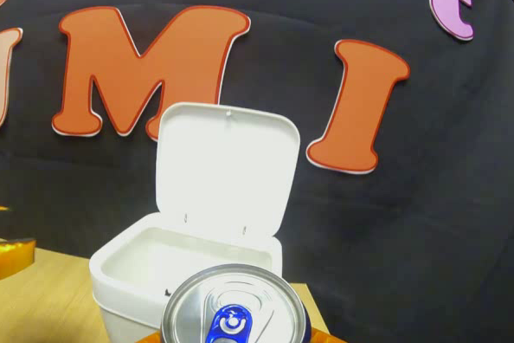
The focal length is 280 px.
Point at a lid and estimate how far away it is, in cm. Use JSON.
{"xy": [228, 146], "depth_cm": 34.8}
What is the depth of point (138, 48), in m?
0.37
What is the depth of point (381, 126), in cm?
45.2
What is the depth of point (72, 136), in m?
0.45
